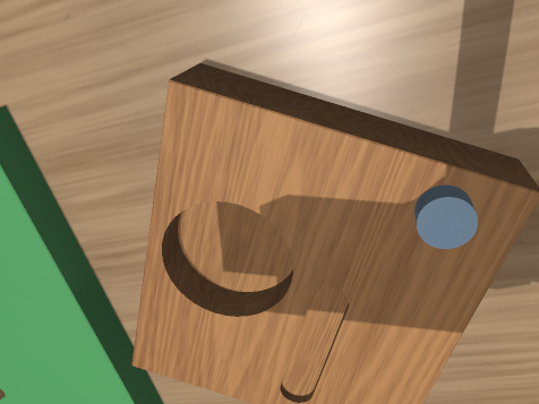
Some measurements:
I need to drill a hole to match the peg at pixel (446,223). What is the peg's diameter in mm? 19
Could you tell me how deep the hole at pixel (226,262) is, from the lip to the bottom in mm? 17
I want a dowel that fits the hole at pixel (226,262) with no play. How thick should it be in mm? 53
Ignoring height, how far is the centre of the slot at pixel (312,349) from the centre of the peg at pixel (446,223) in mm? 81
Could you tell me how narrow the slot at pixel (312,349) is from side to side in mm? 15
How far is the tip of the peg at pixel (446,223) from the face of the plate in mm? 9
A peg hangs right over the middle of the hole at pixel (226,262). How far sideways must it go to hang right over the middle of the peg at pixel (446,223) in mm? 84
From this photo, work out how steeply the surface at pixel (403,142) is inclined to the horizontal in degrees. 90
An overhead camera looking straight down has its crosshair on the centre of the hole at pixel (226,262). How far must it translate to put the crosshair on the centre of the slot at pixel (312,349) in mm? 52
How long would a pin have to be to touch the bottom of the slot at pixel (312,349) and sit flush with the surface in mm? 4
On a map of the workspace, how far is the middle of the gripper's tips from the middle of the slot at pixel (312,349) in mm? 34
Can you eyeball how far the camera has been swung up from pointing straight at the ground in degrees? 29
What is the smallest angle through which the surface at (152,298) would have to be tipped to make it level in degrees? 0
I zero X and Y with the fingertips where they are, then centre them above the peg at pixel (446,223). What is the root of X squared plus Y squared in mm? 53
